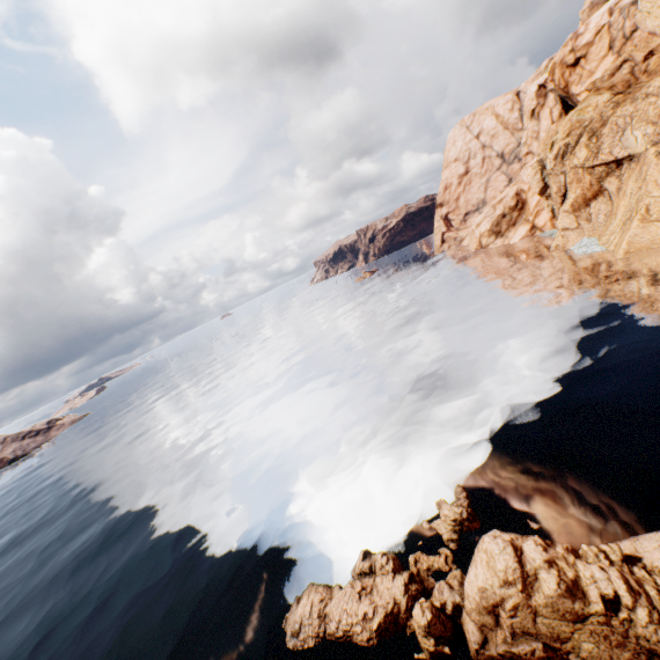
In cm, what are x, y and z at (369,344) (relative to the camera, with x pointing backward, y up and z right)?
(-4756, -180, 518)

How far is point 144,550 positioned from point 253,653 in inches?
613

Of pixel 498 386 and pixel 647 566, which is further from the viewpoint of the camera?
pixel 498 386

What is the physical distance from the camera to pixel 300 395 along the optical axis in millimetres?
41934

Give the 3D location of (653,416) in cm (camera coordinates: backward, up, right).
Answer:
(-1643, -384, 1451)

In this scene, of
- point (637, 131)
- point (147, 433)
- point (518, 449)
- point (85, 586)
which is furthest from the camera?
point (147, 433)

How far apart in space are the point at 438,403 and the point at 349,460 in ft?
24.3

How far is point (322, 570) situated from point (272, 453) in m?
14.8

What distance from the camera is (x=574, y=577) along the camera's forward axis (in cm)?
1014

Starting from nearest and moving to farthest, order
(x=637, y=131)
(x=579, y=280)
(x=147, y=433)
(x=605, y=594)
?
(x=605, y=594), (x=579, y=280), (x=637, y=131), (x=147, y=433)

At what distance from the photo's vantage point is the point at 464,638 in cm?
1194

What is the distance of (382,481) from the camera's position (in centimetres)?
2136

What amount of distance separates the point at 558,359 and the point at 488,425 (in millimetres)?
7449

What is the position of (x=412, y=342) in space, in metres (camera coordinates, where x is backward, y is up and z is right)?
(-40.67, -1.29, 9.16)

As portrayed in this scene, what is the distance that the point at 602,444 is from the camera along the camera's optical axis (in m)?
16.4

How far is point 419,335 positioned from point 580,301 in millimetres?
15878

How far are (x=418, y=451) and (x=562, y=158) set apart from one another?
45.3 metres

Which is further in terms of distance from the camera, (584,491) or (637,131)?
(637,131)

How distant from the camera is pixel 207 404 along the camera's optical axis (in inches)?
2318

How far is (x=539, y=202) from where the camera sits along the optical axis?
6060 centimetres

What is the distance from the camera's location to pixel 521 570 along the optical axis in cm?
1060

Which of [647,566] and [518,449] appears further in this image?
[518,449]

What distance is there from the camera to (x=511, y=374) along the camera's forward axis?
992 inches
